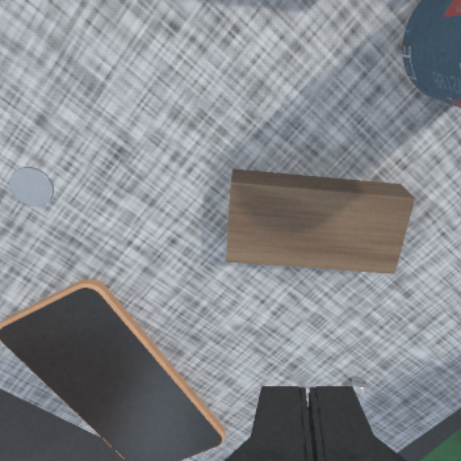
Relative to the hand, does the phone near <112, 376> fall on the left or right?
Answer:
Left.
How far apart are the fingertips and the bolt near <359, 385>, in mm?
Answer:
196 millimeters.
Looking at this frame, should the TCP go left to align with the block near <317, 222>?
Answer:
No.
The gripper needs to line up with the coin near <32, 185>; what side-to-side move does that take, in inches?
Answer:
Left by 5.3 inches.
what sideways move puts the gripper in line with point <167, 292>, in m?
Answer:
Left by 0.071 meters.
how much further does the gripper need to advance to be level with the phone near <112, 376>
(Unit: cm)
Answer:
13.7 centimeters.
